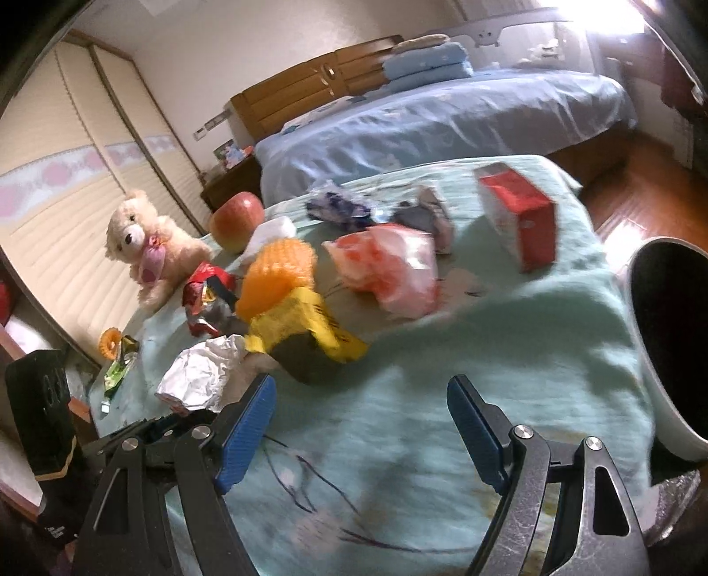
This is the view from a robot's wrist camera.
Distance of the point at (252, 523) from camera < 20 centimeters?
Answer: yes
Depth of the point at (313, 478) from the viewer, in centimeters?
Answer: 12.5 centimeters
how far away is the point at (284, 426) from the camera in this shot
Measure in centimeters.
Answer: 15.5 centimeters
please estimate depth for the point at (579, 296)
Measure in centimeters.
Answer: 11.8 centimeters
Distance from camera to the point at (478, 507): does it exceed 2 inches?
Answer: yes
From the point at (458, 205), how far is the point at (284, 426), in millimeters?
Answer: 236 millimeters
